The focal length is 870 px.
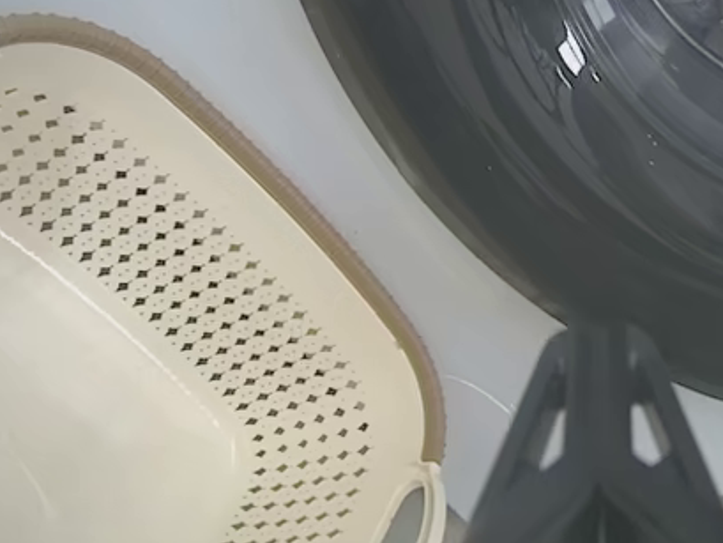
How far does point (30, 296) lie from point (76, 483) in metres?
0.097

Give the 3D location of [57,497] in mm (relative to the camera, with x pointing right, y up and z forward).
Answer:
(-141, -110, 489)

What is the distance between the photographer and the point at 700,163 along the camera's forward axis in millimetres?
355

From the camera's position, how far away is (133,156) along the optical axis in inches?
17.63

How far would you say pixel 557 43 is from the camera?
13.13 inches

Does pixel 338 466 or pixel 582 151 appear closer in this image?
pixel 582 151

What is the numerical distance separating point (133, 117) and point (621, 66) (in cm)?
22.2

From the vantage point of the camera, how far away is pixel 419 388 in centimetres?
47.5

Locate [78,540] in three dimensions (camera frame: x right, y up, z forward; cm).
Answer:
(-13.1, -13.1, 48.8)

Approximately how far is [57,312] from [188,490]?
0.119 meters

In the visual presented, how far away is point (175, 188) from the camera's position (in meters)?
0.454

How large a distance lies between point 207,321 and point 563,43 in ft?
0.861

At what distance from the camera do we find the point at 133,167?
45.3cm

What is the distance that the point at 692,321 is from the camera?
0.349m

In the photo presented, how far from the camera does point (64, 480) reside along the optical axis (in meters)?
0.493

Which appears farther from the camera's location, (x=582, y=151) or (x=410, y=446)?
(x=410, y=446)

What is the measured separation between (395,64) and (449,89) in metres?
0.025

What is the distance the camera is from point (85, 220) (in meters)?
0.485

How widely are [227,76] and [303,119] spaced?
41 mm

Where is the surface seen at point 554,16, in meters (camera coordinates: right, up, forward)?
(0.074, 0.101, 0.331)
